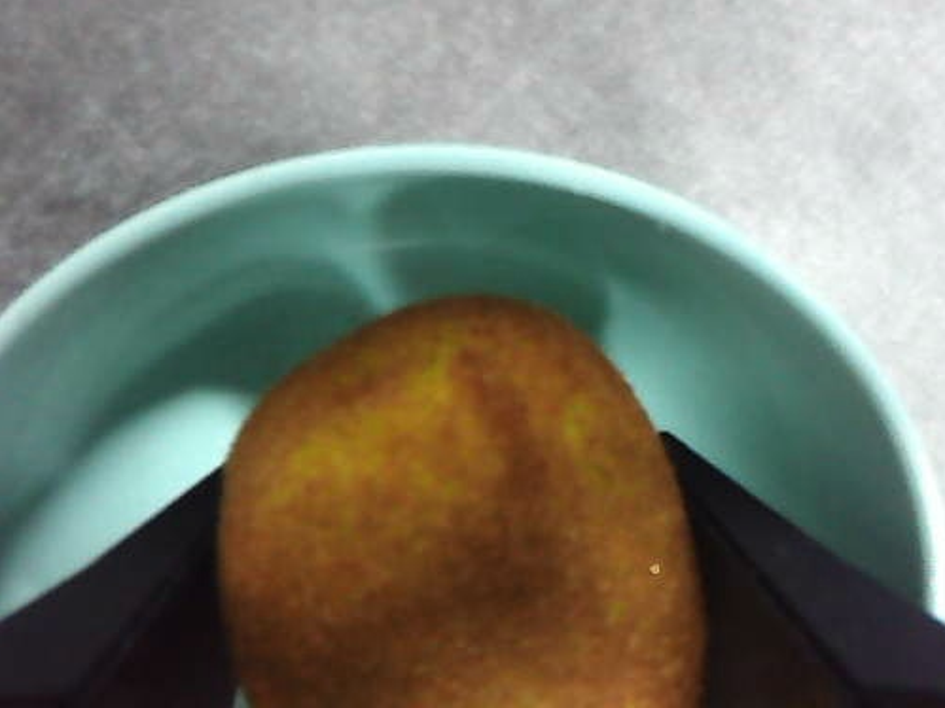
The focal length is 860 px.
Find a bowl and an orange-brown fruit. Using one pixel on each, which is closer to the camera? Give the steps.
Bowl: pixel (114, 385), depth ≈ 11.5 cm
Orange-brown fruit: pixel (455, 523), depth ≈ 8.0 cm
Compare the depths: 8.0 < 11.5
Closer: orange-brown fruit
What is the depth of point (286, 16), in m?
0.14
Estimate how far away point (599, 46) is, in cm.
13.9
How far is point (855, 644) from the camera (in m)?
0.07
